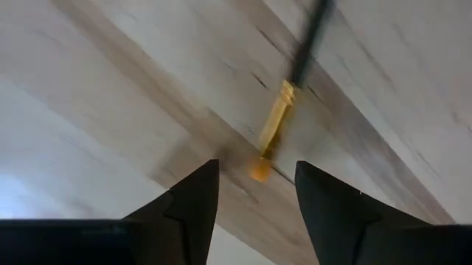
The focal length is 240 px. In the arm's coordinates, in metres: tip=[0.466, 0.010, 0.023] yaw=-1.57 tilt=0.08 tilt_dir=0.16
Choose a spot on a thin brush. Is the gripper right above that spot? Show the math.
Thin brush: pixel (276, 121)
Spot straight below the gripper: (258, 169)
Error right in the picture ~ 0.008 m
Error up in the picture ~ 0.024 m
Picture right, in the arm's axes = (cos(yaw), sin(yaw)) = (cos(-1.57), sin(-1.57)) = (0.001, -1.000)
Picture up, in the arm's axes = (-sin(yaw), cos(yaw)) = (1.000, 0.001)
Move = error right * picture right + error up * picture up = 0.008 * (0.001, -1.000) + 0.024 * (1.000, 0.001) = (0.024, -0.008) m
Goal = tip + move = (0.466, 0.010) + (0.024, -0.008) = (0.490, 0.002) m
Distance to move = sqrt(0.024**2 + (-0.008)**2) = 0.025 m
Lined up (within 0.02 m)? 0.025 >= 0.02, so no
